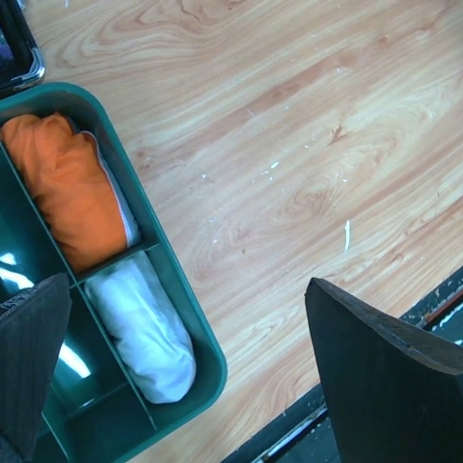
(1) What's the sideways correction so the jaws line up with the cloth near (130, 301)?
a. right: 1.7 in
b. left: 1.7 in
Solution: b.
(2) How far forward along the gripper's pointing direction does the cloth near (130, 301) sit relative to the gripper's fingertips?
a. 6.0 in
b. 2.9 in
Solution: b.
